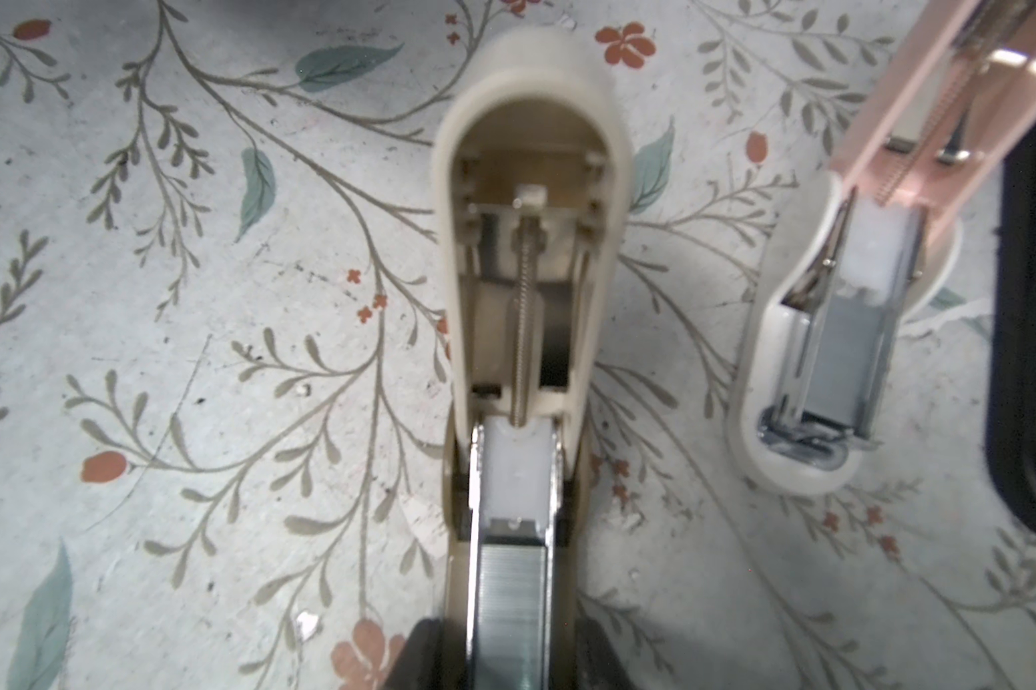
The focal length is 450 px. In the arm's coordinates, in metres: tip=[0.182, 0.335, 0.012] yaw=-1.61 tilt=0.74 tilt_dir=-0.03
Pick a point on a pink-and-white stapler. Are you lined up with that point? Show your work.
Pink-and-white stapler: at (843, 361)
Spot straight below the gripper: (504, 646)
Error right in the image ~ 0.071 m
Error up in the image ~ 0.053 m
Image right, in the arm's axes = (cos(yaw), sin(yaw)) = (cos(-1.61), sin(-1.61)) = (-0.039, -0.999)
Image up, in the arm's axes = (-sin(yaw), cos(yaw)) = (0.999, -0.039)
Move = error right * image right + error up * image up = 0.071 * (-0.039, -0.999) + 0.053 * (0.999, -0.039) = (0.050, -0.073) m
New position = tip + move = (0.182, 0.335) + (0.050, -0.073) = (0.232, 0.262) m
Length of the move = sqrt(0.050**2 + (-0.073)**2) = 0.088 m
Lined up (within 0.02 m)? 0.088 >= 0.02, so no
